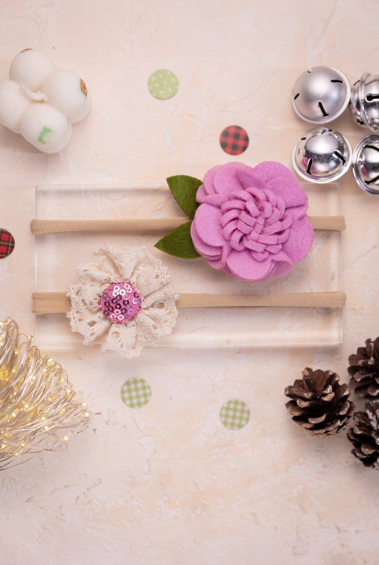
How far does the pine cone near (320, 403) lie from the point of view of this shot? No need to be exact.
Depth: 222 mm.
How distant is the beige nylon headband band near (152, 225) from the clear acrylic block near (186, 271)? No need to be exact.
roughly 28 mm
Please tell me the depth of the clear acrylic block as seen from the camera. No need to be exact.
Approximately 238 mm.
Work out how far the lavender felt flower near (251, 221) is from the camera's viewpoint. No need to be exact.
Depth: 213 mm.
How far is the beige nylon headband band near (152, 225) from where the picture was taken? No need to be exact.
Depth: 230 mm.
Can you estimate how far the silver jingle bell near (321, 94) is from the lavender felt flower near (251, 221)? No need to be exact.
Estimated: 72 mm.
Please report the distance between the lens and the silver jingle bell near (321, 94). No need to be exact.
Estimated at 227 mm.
